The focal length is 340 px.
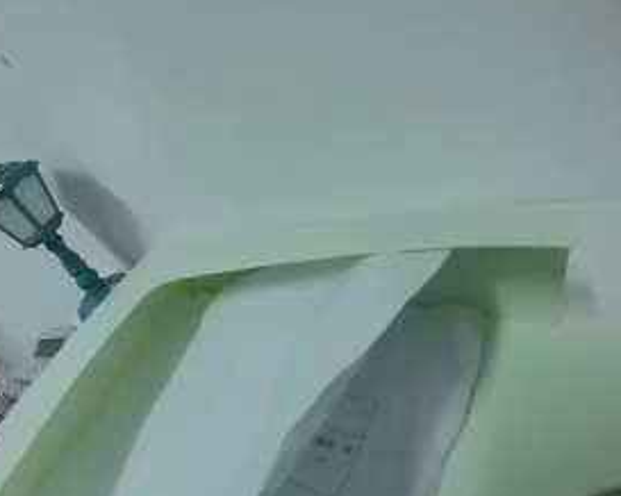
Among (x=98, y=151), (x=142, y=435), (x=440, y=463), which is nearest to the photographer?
(x=440, y=463)

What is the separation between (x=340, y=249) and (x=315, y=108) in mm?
120

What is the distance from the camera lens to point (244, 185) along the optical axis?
0.271 metres

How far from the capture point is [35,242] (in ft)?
0.880

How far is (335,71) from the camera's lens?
0.694 ft

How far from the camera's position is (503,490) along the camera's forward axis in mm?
92

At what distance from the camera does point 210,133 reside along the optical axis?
252 millimetres

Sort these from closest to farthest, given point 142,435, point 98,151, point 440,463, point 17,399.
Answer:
point 440,463 → point 142,435 → point 17,399 → point 98,151

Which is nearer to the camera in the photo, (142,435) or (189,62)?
(142,435)

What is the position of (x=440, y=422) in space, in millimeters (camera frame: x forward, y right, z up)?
(118, 52, -61)

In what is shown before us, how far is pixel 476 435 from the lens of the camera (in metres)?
0.112

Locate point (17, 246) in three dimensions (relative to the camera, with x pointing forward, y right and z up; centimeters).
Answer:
(39.8, -41.4, 3.2)

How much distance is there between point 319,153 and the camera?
0.243m

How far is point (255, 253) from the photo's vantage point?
163mm

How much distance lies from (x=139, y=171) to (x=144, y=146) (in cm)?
2.6

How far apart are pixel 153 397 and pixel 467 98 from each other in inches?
9.33

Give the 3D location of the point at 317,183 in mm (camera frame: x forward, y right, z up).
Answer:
(255, 5, 45)

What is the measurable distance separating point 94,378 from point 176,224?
0.191 metres

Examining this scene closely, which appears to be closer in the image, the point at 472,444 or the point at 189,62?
the point at 472,444

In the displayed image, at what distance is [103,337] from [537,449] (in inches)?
7.70

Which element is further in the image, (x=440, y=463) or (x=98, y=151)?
(x=98, y=151)

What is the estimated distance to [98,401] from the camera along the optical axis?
0.450 feet

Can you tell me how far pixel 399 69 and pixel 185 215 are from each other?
0.200m
